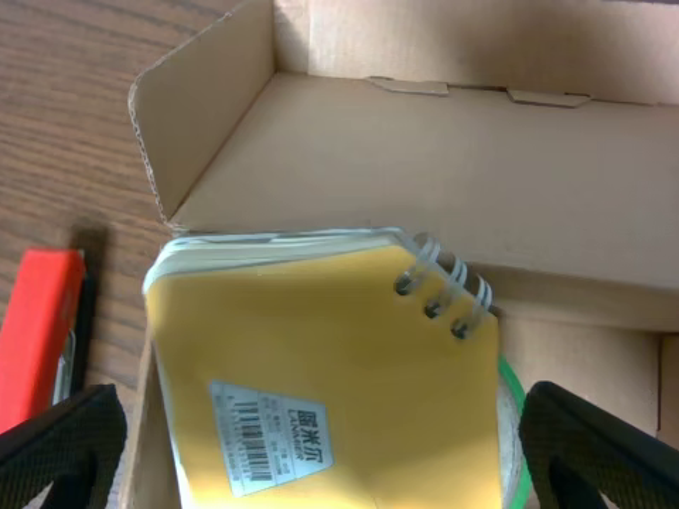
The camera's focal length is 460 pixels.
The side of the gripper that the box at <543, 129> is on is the right.
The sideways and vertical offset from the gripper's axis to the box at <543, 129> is 8.7 cm to the right and 4.1 cm up.
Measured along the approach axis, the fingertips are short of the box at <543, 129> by 11.3 cm.
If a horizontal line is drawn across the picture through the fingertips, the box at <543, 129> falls above it.
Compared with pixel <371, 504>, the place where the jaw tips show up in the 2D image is higher.
